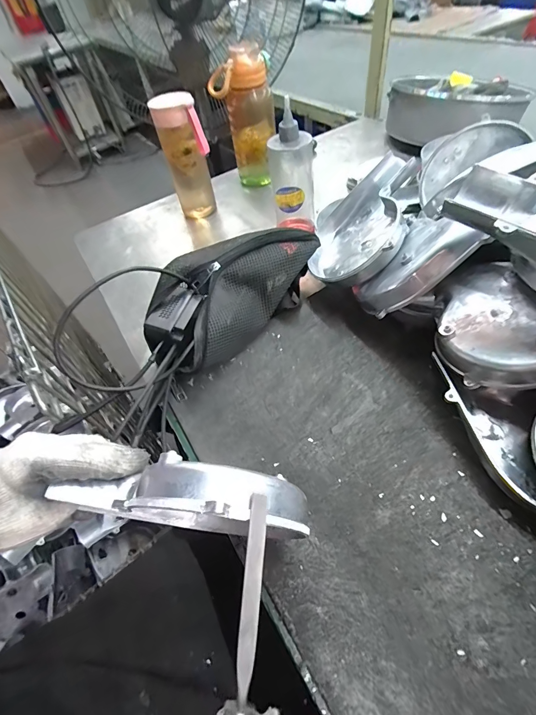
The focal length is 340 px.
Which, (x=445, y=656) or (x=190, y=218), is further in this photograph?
(x=190, y=218)

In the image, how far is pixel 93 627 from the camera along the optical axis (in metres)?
0.355

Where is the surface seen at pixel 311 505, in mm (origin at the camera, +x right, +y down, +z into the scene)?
(42, 143, 332)

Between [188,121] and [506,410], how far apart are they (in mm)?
612

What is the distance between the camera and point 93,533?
69.2 centimetres

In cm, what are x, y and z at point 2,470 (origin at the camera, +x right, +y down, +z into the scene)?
(-18.6, 7.9, 24.1)

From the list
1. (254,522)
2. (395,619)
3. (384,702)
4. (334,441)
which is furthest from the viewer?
(334,441)

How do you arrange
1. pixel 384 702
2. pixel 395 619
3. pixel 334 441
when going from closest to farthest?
pixel 384 702
pixel 395 619
pixel 334 441

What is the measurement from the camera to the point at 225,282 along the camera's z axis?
43.9 centimetres

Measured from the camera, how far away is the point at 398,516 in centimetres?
31.6

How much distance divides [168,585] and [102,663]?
0.083 meters

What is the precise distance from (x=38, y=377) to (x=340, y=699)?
34.8 cm

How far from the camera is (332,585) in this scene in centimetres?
29.1

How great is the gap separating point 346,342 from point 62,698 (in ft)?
1.490

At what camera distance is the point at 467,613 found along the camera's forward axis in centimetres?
26.8

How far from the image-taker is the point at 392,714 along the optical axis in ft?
0.785

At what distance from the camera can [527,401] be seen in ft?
1.154

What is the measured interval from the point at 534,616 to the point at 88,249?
75.4 centimetres

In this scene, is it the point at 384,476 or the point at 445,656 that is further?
the point at 384,476

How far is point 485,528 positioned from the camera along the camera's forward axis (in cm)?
30.1

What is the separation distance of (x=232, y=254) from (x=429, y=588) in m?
0.403

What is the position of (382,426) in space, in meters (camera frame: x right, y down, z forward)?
(0.124, 0.074, 0.373)

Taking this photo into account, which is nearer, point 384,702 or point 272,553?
point 384,702
